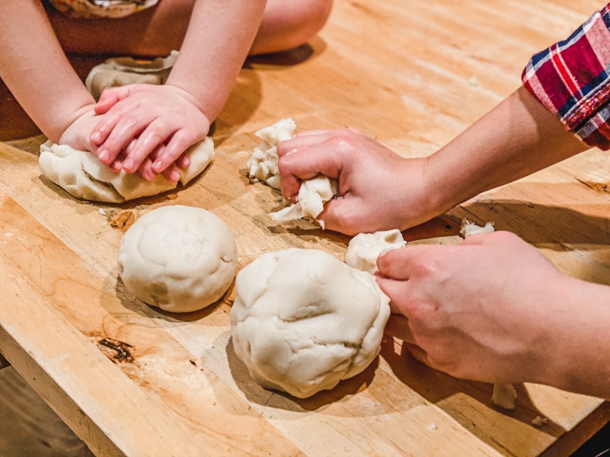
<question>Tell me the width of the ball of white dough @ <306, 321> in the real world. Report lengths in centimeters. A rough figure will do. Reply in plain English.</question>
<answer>The ball of white dough @ <306, 321> has a width of 8 centimeters.</answer>
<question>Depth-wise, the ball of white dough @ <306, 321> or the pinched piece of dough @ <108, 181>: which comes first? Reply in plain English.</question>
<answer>For the ball of white dough @ <306, 321> versus the pinched piece of dough @ <108, 181>, closer to the camera is the ball of white dough.</answer>
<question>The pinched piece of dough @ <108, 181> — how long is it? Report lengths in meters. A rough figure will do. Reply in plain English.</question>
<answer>Taking its longest dimension, the pinched piece of dough @ <108, 181> measures about 0.10 meters.</answer>
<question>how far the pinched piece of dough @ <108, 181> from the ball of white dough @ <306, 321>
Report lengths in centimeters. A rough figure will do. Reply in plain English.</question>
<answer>As the crow flies, the pinched piece of dough @ <108, 181> to the ball of white dough @ <306, 321> is 17 centimeters.</answer>
